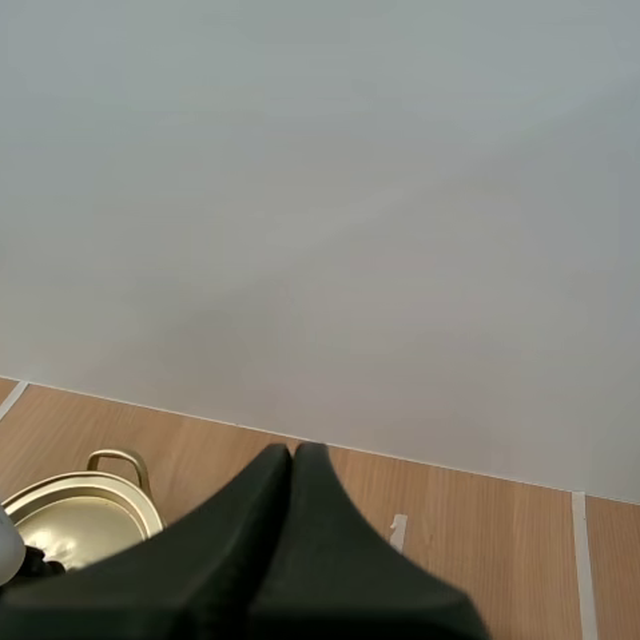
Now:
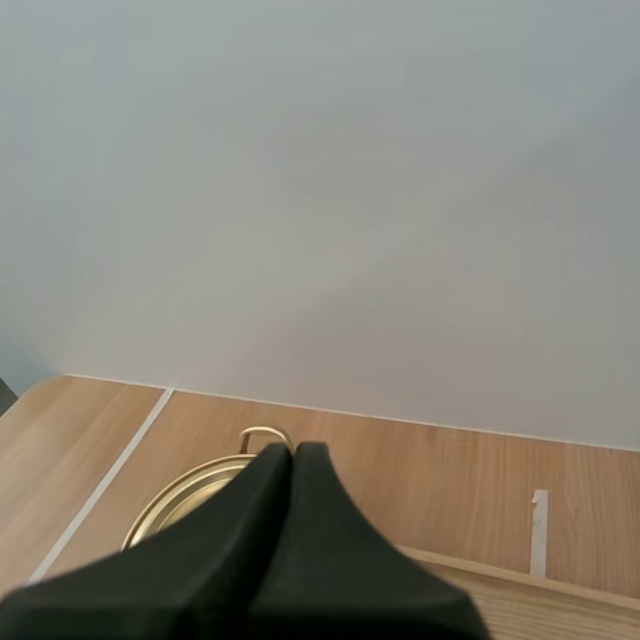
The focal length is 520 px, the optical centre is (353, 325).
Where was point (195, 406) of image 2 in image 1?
[52, 404]
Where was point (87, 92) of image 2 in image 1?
out of view
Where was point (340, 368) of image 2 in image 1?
[207, 382]
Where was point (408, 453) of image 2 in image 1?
hidden
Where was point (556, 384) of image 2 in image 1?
[420, 417]
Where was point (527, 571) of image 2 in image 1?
hidden
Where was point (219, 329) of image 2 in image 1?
[75, 331]
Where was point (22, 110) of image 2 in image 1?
out of view
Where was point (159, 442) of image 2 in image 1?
[5, 444]
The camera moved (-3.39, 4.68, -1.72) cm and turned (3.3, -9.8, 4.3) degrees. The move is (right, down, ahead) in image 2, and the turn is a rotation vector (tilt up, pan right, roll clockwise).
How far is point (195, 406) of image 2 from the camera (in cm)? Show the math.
In image 1: (52, 404)
Lens distortion: small
Without the rotation = (52, 404) rotated by (-3.3, 9.8, -4.3) degrees = (166, 445)
Parallax in y = 445 - 406 = 39 px
Pixels from centre = 445 - 325 = 120 px
Depth = (focal length × move down - pixels from centre × move ahead) / parallax = (520 × 4.68 - 120 × (-1.72)) / 39 = (2433.6 - (-206.4)) / 39 = 2640 / 39 = 67.7 cm
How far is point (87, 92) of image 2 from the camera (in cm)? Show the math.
In image 1: out of view, so can't triangulate
Estimated depth ≈ 38.4 cm
